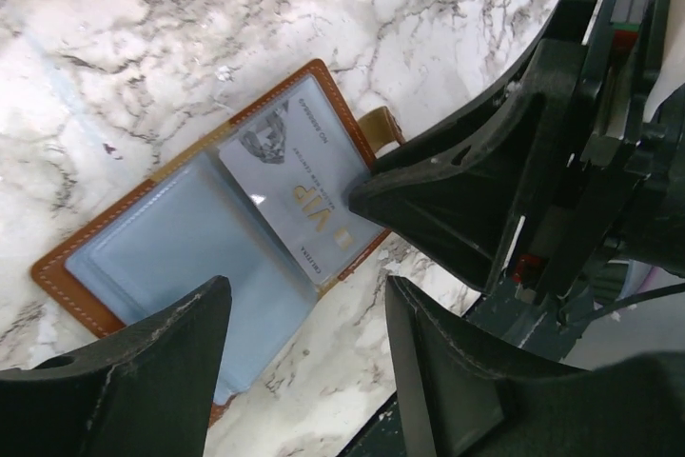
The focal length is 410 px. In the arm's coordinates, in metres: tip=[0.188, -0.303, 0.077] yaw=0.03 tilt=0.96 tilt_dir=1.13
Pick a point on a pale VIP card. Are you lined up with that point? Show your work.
Pale VIP card: pixel (290, 157)
Spot straight below the gripper: (251, 268)
Offset right in the picture ≈ 0.019 m
Offset up in the picture ≈ 0.052 m
Picture right, in the arm's axes = (cos(yaw), sin(yaw)) = (cos(0.03), sin(0.03)) = (1.000, 0.030)
Picture up, in the arm's axes = (-sin(yaw), cos(yaw)) = (-0.030, 1.000)
Move = offset right * picture right + offset up * picture up = 0.019 * (1.000, 0.030) + 0.052 * (-0.030, 1.000) = (0.017, 0.053) m
Target = tip + move = (0.188, -0.303) + (0.017, 0.053) = (0.205, -0.250) m
Distance to move = sqrt(0.017^2 + 0.053^2) = 0.056 m
Lined up (within 0.02 m)? 0.056 >= 0.02, so no
